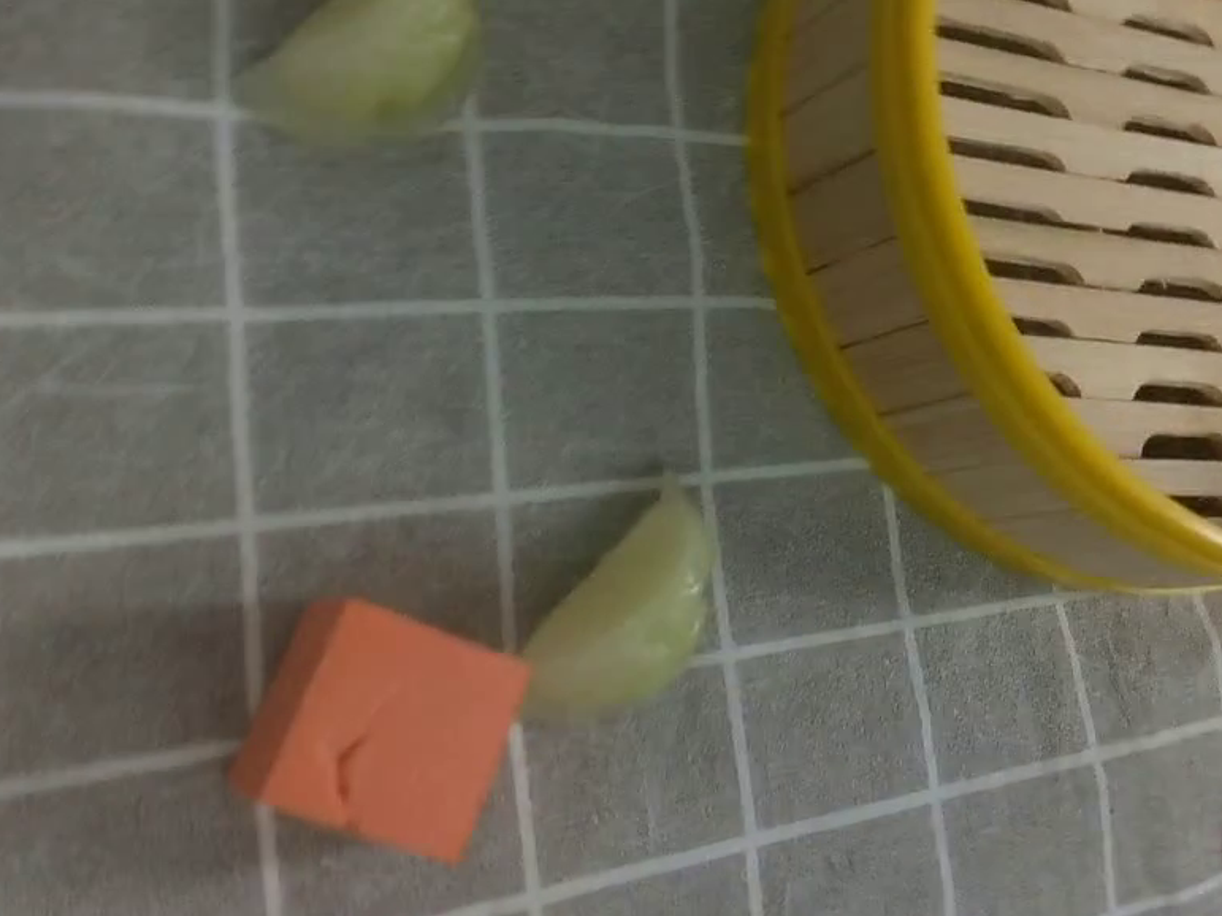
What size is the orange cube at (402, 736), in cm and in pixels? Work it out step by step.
Real span: about 4.3 cm
Opposite edges: (269, 686), (494, 771)
Span in pixels = sqrt((494 - 269)^2 + (771 - 686)^2) = 241 px
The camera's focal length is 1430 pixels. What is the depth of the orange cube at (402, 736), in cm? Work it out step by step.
Depth = focal length * real span / span in pixels = 1430 * 4.3 / 241 = 25.5 cm
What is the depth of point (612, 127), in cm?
32.2
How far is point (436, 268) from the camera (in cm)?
29.6
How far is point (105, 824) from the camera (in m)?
0.250
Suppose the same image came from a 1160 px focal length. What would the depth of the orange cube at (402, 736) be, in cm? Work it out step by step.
Depth = focal length * real span / span in pixels = 1160 * 4.3 / 241 = 20.7 cm
